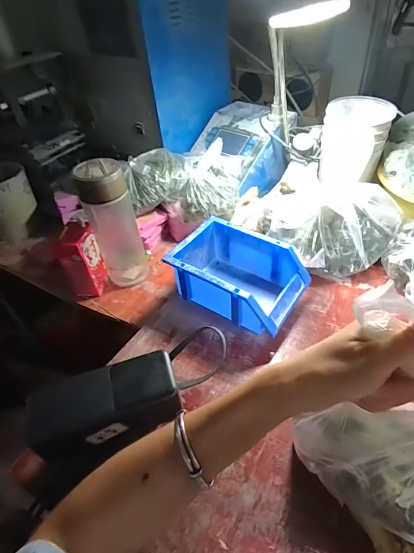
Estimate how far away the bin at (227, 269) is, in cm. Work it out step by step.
Opposite edges: (176, 245), (295, 305)
Physical size ≈ 19.6 cm
Apparent size = √((295 - 176)² + (305 - 245)²) = 133 px
Focal length ≈ 340 px
Distance from the camera = focal length × physical size / apparent size = 340 × 19.6 / 133 = 50.1 cm
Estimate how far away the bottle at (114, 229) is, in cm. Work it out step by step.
Opposite edges: (91, 158), (133, 286)
Physical size ≈ 20.9 cm
Apparent size = √((133 - 91)² + (286 - 158)²) = 135 px
Distance from the camera = focal length × physical size / apparent size = 340 × 20.9 / 135 = 52.6 cm
